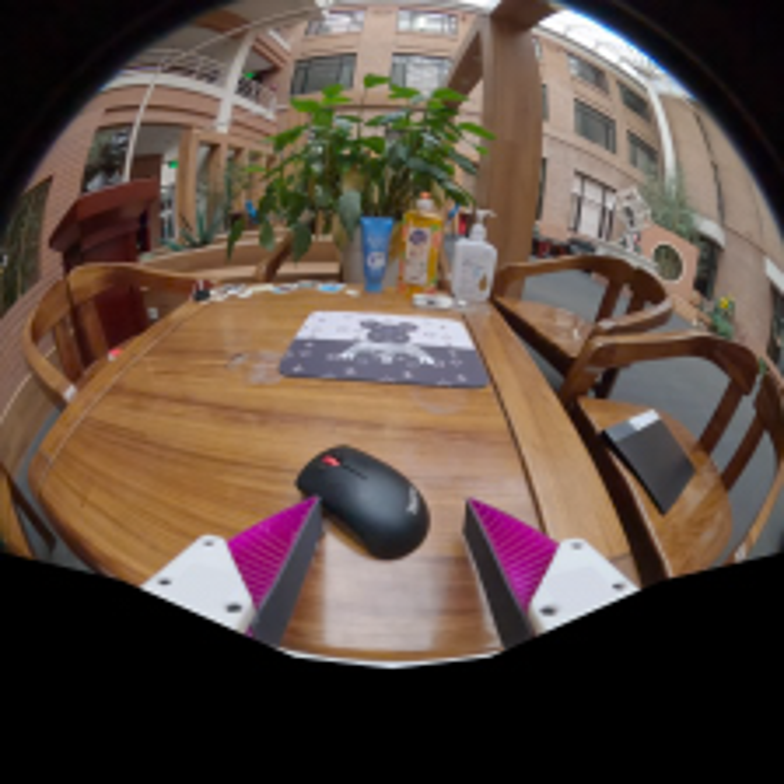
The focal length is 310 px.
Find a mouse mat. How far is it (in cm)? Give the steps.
Location: (383, 348)
Edges: (296, 342), (478, 354)
Apparent span = √((478 − 296)² + (354 − 342)²) = 182 px
True span ≈ 25.3 cm
Depth = focal length × true span / apparent span = 310 × 25.3 / 182 = 43.1 cm
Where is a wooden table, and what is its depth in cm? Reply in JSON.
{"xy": [176, 439], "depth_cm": 23.8}
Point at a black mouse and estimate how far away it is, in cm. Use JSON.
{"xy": [362, 498], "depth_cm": 18.3}
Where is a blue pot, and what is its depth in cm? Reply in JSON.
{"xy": [376, 250], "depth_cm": 58.1}
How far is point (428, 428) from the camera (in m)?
0.285
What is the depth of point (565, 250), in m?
5.376
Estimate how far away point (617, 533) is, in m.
0.180
